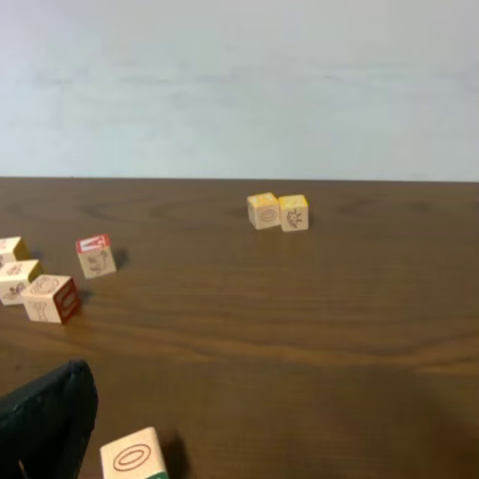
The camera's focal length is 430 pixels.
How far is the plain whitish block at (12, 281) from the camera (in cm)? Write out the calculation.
Real span ≈ 3.9 cm
Edge pixels: (1, 299), (27, 260)
Span in pixels = √((27 - 1)² + (299 - 260)²) = 47 px
Depth = focal length × real span / span in pixels = 430 × 3.9 / 47 = 35.7 cm
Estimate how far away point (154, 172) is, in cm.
62.1
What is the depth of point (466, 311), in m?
0.364
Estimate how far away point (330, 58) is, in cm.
51.6
